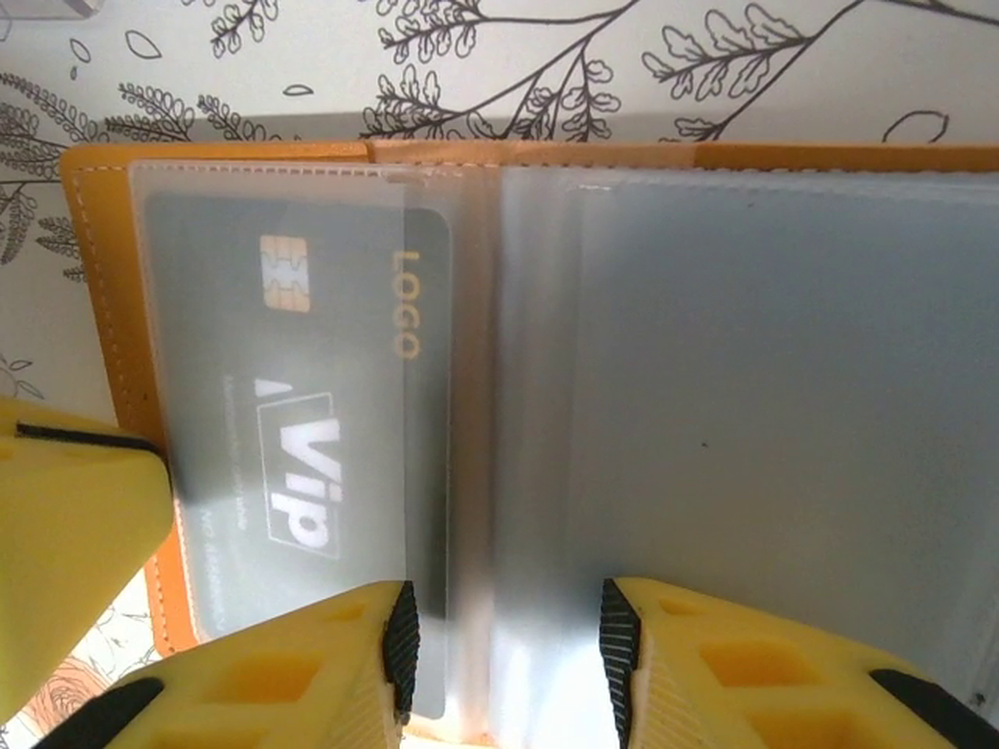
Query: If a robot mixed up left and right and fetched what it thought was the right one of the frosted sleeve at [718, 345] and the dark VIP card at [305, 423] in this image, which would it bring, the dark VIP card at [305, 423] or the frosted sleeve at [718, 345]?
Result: the dark VIP card
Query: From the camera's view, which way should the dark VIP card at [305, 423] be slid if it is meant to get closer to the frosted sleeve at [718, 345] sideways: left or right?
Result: right
